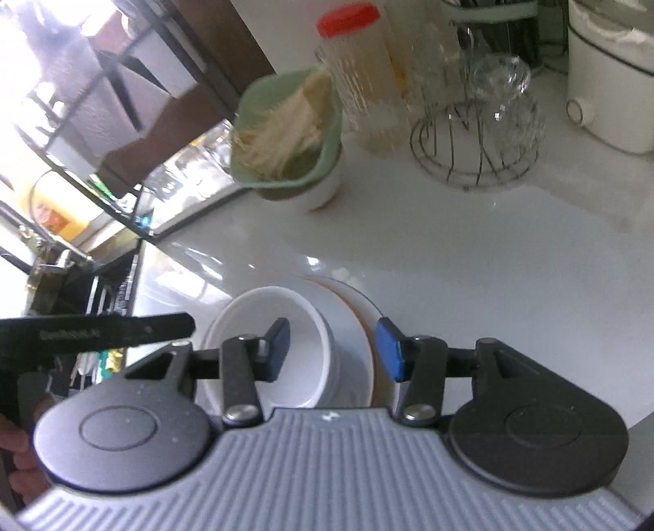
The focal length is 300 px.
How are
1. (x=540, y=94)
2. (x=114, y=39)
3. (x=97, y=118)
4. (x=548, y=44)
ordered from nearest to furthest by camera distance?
(x=114, y=39), (x=97, y=118), (x=540, y=94), (x=548, y=44)

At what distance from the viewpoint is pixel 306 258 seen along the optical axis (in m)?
0.352

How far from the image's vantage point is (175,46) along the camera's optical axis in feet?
0.817

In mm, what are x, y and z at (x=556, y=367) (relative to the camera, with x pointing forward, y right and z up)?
(195, 191, -98)

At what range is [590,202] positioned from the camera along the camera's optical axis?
0.241 meters

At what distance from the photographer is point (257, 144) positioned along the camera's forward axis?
1.037ft

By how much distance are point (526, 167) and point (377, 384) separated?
28.8 centimetres

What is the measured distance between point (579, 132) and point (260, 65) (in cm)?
45.4

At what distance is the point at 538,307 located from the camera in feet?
0.743

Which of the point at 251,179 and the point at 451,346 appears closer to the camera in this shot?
the point at 451,346

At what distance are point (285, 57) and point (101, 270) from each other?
65.3 cm

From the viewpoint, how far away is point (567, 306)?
0.701ft

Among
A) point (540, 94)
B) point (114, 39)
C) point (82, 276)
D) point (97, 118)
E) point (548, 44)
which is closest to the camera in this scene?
point (114, 39)

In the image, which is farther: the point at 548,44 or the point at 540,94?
the point at 548,44

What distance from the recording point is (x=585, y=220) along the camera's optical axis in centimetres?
23.7

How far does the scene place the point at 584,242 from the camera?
229 mm

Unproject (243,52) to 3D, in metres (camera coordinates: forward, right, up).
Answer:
(0.345, -0.128, 0.284)

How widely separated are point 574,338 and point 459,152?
0.251 metres

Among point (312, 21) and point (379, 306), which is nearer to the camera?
point (379, 306)

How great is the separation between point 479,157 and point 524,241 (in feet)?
0.400

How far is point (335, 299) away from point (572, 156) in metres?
0.332

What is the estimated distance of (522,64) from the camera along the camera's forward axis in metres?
0.185

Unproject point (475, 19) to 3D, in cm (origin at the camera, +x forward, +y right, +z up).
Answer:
(27.4, 18.5, 30.6)
